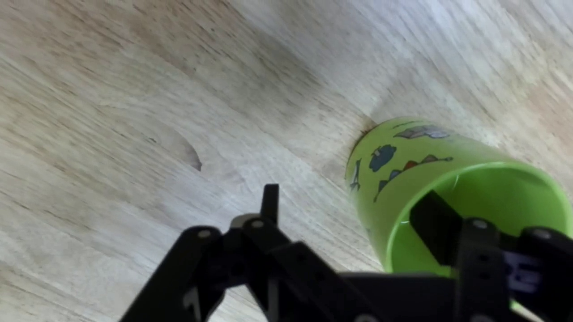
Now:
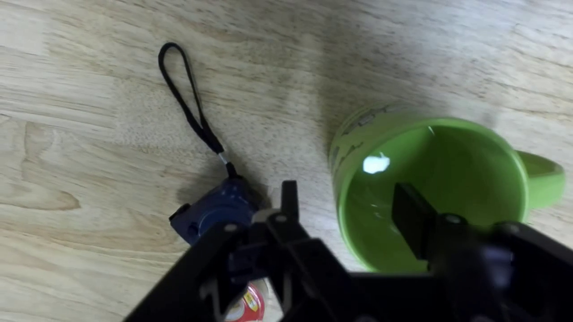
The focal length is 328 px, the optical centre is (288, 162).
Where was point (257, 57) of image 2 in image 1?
out of view
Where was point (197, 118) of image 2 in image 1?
out of view
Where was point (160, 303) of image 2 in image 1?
on the gripper
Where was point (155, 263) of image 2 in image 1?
out of view
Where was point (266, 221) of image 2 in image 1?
on the gripper
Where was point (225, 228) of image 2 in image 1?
on the gripper
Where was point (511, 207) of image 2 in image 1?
moved
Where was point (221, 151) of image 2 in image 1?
out of view
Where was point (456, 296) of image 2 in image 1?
on the gripper
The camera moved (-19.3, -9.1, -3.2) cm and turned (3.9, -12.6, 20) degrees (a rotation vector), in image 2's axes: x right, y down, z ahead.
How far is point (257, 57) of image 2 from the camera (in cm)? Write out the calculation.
Match in image 1: out of view, so can't triangulate
Estimated depth ≈ 22.9 cm
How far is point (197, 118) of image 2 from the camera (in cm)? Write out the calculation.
Match in image 1: out of view, so can't triangulate
Estimated depth ≈ 24.3 cm
